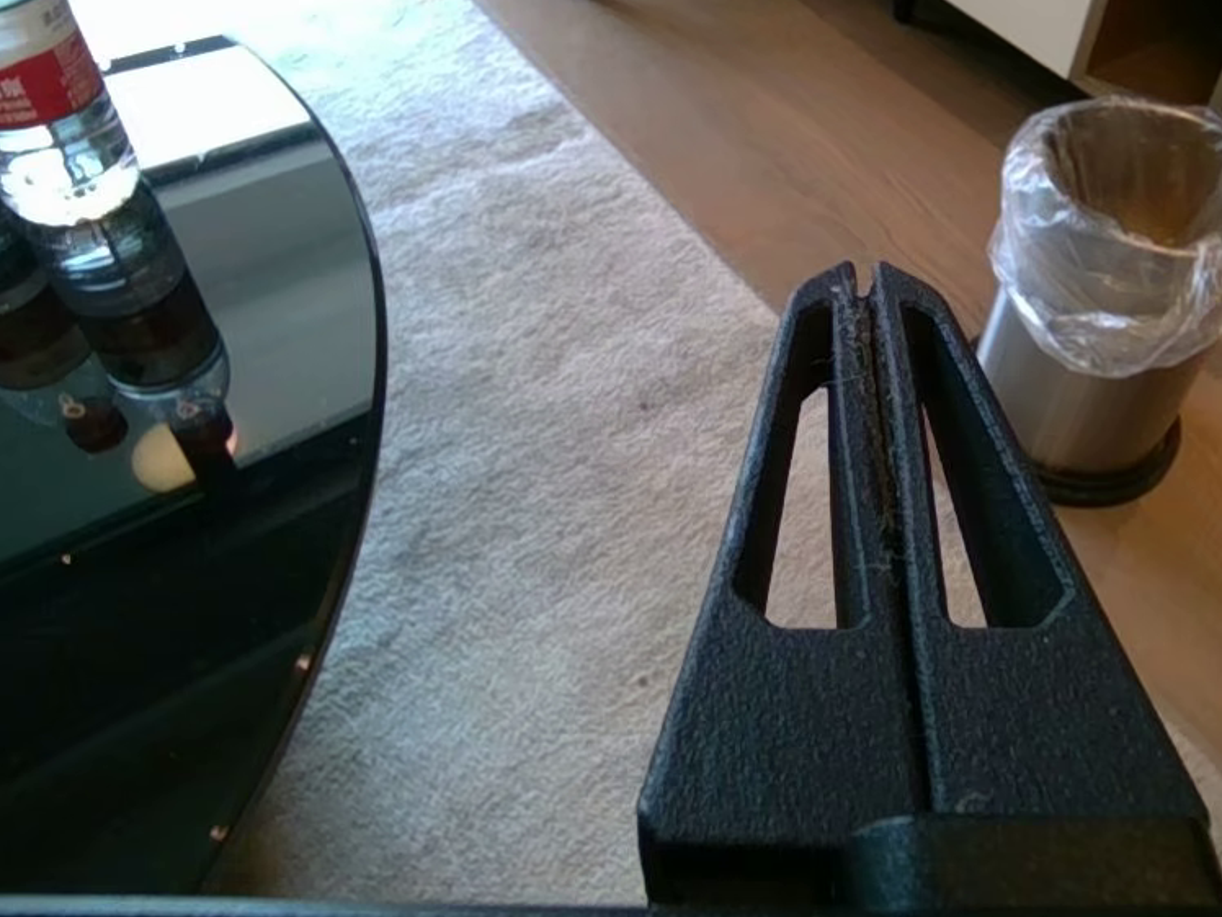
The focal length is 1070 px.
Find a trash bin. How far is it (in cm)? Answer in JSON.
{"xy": [1079, 347], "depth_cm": 81.4}
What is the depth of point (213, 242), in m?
0.515
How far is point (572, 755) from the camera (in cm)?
81.7
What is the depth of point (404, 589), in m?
0.904
